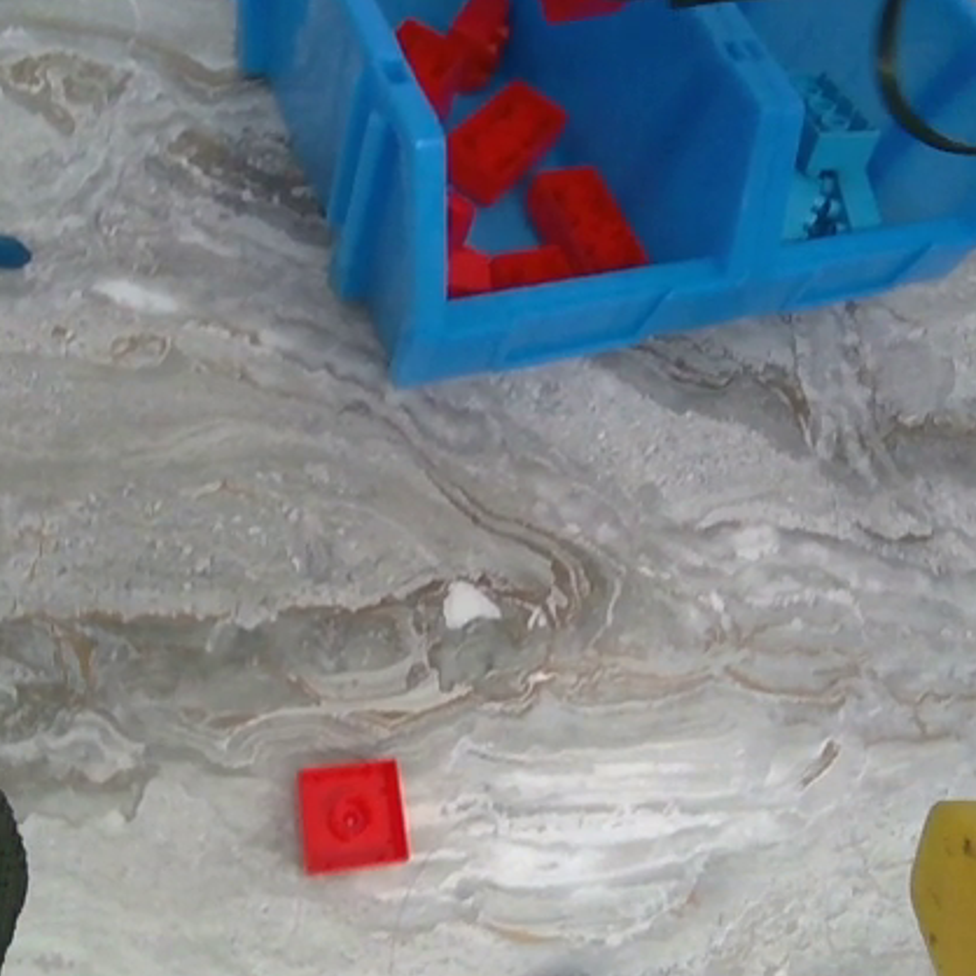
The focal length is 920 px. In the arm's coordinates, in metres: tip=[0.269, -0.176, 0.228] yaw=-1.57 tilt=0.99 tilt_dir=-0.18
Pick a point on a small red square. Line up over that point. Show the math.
Small red square: pixel (353, 827)
Where the gripper would land: (274, 969)
Offset right in the image ≈ 0.020 m
Offset up in the image ≈ 0.040 m
Image right, in the arm's axes = (cos(yaw), sin(yaw)) = (cos(-1.57), sin(-1.57)) = (0.001, -1.000)
Image up, in the arm's axes = (-sin(yaw), cos(yaw)) = (1.000, 0.001)
Move = offset right · image right + offset up · image up = 0.020 · (0.001, -1.000) + 0.040 · (1.000, 0.001) = (0.040, -0.020) m
New position = tip + move = (0.269, -0.176) + (0.040, -0.020) = (0.309, -0.196) m
Distance to move = √(0.040² + (-0.020)²) = 0.045 m
Lined up to begin with (within 0.02 m)? 0.045 ≥ 0.02, so no
